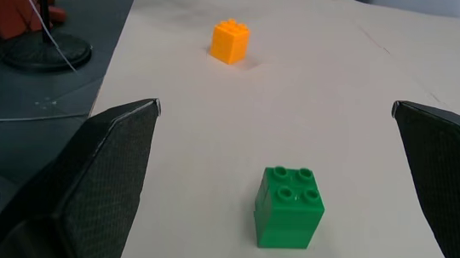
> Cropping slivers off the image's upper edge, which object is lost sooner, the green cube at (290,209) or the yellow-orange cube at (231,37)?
the yellow-orange cube
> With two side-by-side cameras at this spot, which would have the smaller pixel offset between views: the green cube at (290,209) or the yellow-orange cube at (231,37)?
the yellow-orange cube
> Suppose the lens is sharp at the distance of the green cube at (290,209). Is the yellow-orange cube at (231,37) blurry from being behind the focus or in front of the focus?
behind the focus
